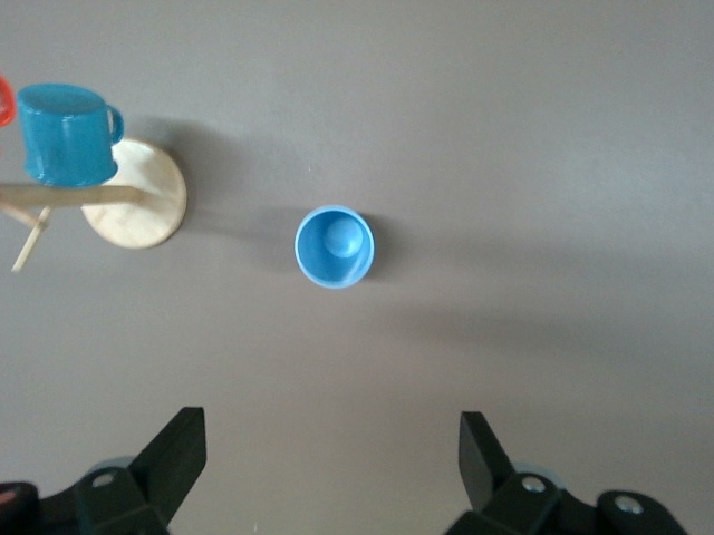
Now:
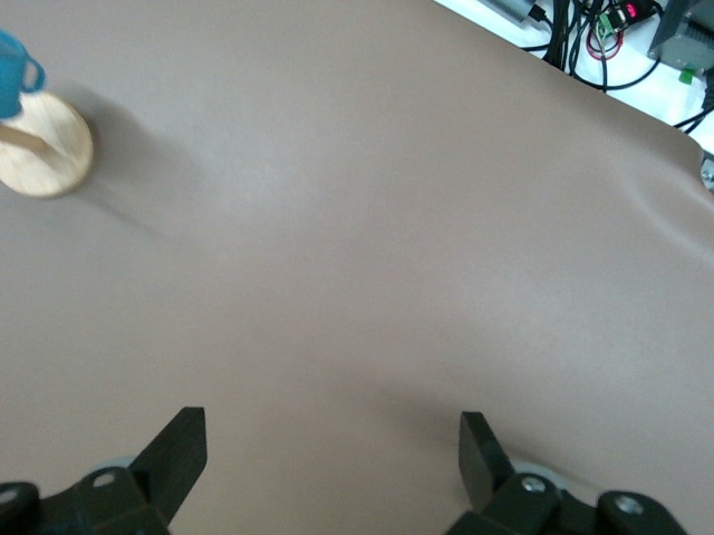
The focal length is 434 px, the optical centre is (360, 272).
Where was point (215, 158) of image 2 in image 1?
[307, 137]
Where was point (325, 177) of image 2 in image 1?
[430, 112]
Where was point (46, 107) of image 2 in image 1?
[124, 153]
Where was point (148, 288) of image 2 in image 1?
[290, 295]
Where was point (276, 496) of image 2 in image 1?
hidden
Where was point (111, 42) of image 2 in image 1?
[156, 57]
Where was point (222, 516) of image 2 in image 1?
[440, 486]
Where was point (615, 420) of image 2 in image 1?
out of view
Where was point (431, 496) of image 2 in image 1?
[648, 404]
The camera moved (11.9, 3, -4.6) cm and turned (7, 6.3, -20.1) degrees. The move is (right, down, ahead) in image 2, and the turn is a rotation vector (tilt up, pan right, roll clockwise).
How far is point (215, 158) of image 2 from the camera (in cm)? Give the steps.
Match in image 1: (307, 137)
Lens distortion: small
With the camera's turn undone = (307, 137) rotated by (-7, -6.3, 20.1) degrees = (301, 173)
Disparity in x = 301 - 215 = 86 px
Pixels from centre = 301 - 360 = -59 px
Depth = (focal length * move right - pixels from centre * move ahead) / disparity = (434 * 11.9 - (-59) * (-4.6)) / 86 = (5164.6 - 271.4) / 86 = 4893.2 / 86 = 56.9 cm
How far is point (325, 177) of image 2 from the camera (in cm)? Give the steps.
Match in image 1: (430, 112)
Lens distortion: small
With the camera's turn undone = (430, 112) rotated by (-7, -6.3, 20.1) degrees = (420, 195)
Disparity in x = 420 - 325 = 95 px
Pixels from centre = 420 - 360 = 60 px
Depth = (focal length * move right - pixels from centre * move ahead) / disparity = (434 * 11.9 - 60 * (-4.6)) / 95 = (5164.6 - (-276)) / 95 = 5440.6 / 95 = 57.3 cm
